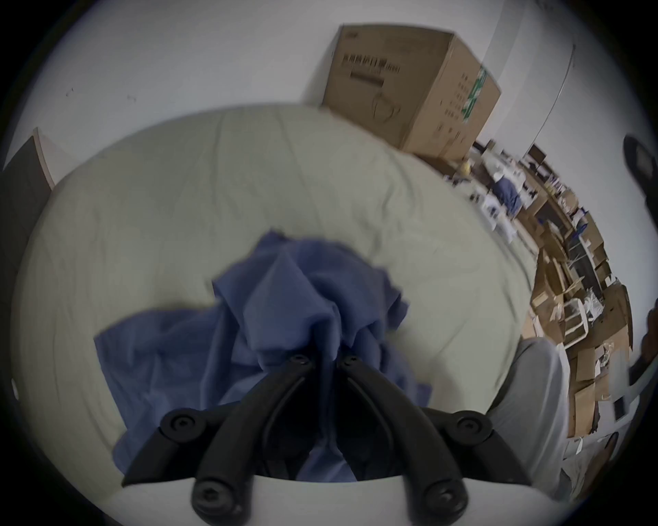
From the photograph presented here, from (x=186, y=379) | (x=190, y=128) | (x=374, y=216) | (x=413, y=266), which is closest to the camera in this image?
(x=186, y=379)

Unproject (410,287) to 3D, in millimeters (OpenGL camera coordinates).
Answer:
(109, -32, -246)

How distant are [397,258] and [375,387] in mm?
226

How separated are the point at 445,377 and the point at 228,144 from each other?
0.600 metres

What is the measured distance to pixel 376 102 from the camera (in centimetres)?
55.8

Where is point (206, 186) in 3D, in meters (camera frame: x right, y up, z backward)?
(-0.208, 0.131, -0.271)

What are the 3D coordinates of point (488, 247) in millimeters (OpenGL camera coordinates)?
(382, 40, -367)

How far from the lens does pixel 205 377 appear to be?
12.6 cm

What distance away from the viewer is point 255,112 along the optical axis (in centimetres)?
55.3

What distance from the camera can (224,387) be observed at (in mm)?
129

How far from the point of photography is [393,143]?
580 millimetres

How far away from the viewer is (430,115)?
464 mm

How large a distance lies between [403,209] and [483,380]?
326mm

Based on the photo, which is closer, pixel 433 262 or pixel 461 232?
pixel 433 262

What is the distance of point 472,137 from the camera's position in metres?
0.641

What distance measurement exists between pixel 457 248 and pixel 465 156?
33.01 inches

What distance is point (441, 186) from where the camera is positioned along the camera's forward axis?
1.561 feet

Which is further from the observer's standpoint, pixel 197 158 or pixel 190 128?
pixel 190 128

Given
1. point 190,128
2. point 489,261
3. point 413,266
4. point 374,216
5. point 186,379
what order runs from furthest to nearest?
point 190,128 → point 489,261 → point 374,216 → point 413,266 → point 186,379

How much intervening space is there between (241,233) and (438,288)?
285mm

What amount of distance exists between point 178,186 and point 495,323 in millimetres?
606

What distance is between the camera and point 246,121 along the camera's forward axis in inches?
18.91
